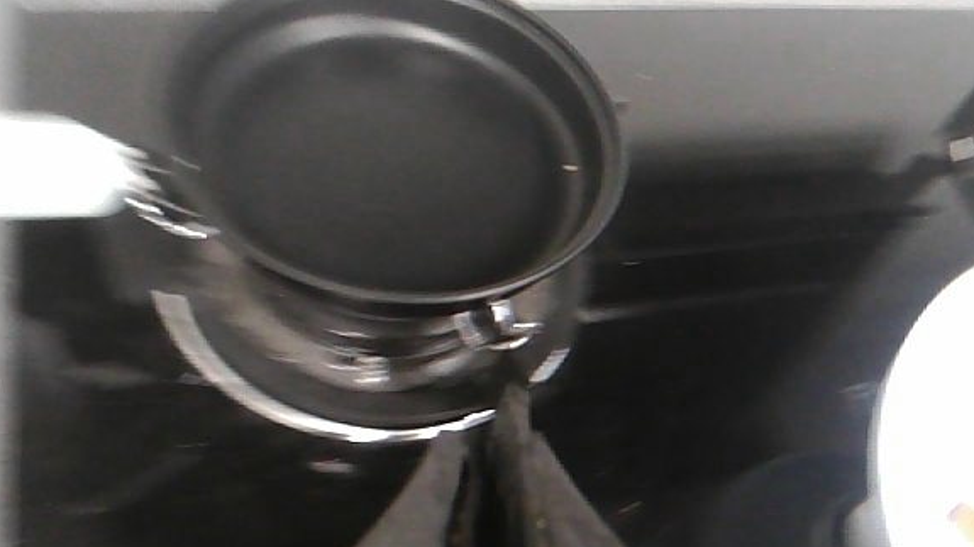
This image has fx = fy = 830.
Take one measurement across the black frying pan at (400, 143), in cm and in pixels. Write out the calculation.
True size ≈ 16.0 cm
Edge pixels: (174, 129), (619, 143)
Size in pixels = √((619 − 174)² + (143 − 129)²) = 445 px
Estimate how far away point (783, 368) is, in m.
0.378
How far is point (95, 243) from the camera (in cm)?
35.4
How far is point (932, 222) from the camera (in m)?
0.447
